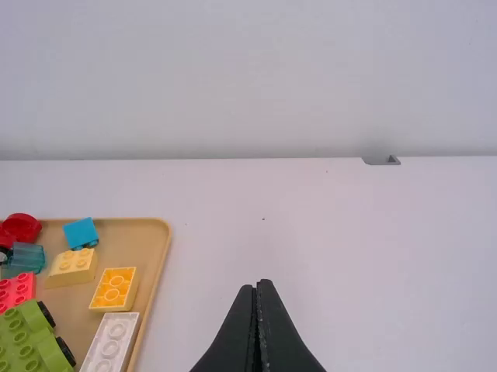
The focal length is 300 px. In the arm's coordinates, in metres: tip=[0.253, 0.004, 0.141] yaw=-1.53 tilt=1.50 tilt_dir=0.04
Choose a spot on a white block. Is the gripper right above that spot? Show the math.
White block: pixel (111, 344)
Going straight down, the gripper lands: below the picture
Error right in the picture ≈ -0.123 m
Error up in the picture ≈ 0.089 m
Picture right, in the arm's axes = (cos(yaw), sin(yaw)) = (cos(-1.53), sin(-1.53)) = (0.041, -0.999)
Picture up, in the arm's axes = (-sin(yaw), cos(yaw)) = (0.999, 0.041)
Move = error right × picture right + error up × picture up = -0.123 × (0.041, -0.999) + 0.089 × (0.999, 0.041) = (0.084, 0.127) m
Goal = tip + move = (0.253, 0.004) + (0.084, 0.127) = (0.337, 0.131) m
Length of the move = √(0.084² + 0.127²) = 0.152 m
Lined up (within 0.02 m)? 0.152 ≥ 0.02, so no
